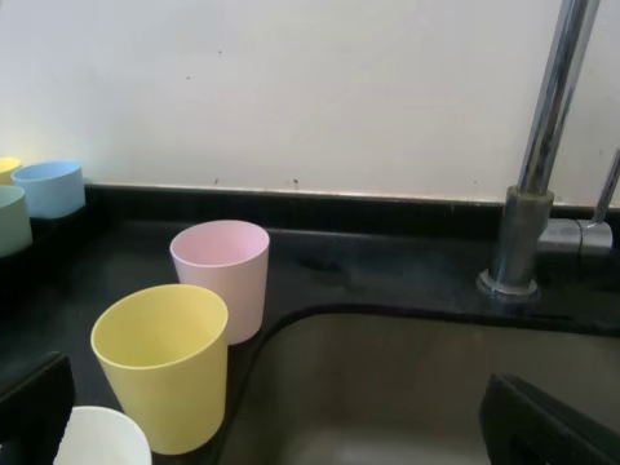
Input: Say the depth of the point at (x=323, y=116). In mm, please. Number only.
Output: 477
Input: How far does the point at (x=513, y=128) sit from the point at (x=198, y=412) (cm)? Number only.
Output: 41.4
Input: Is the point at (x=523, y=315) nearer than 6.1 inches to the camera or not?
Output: nope
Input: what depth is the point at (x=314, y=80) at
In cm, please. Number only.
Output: 46.1
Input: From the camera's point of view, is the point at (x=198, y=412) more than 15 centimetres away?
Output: yep
